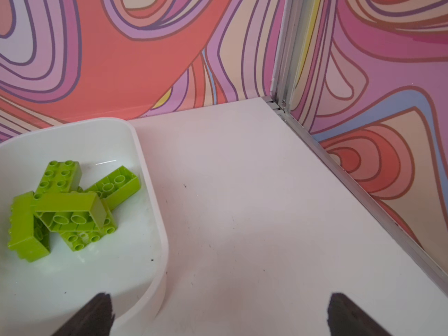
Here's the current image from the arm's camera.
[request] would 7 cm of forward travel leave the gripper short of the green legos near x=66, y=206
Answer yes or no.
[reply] Yes.
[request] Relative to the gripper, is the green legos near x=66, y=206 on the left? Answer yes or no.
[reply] Yes.
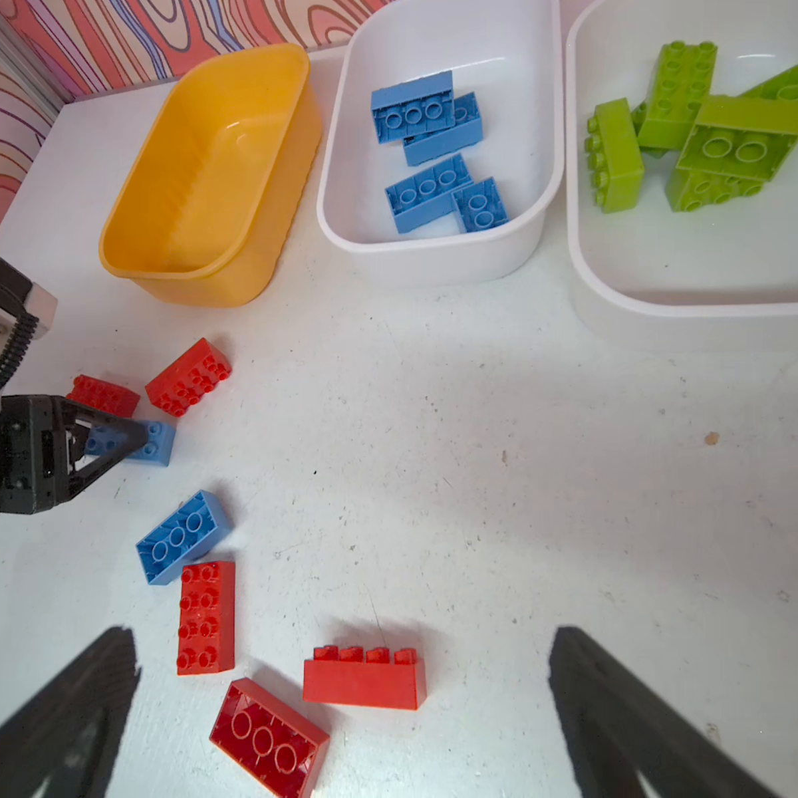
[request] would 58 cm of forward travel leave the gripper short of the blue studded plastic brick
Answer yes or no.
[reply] No.
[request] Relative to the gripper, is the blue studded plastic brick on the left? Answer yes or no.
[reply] Yes.
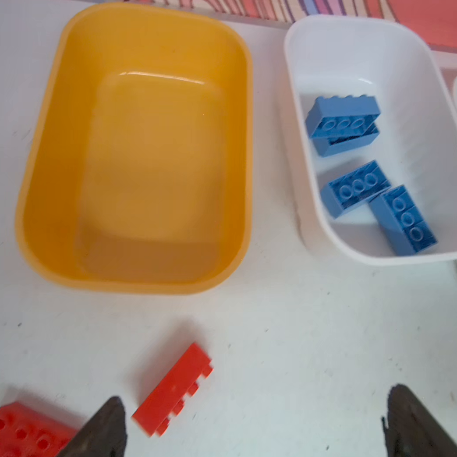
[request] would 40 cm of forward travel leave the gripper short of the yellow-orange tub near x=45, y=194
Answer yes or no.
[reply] No.
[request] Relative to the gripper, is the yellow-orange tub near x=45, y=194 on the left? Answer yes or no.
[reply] Yes.
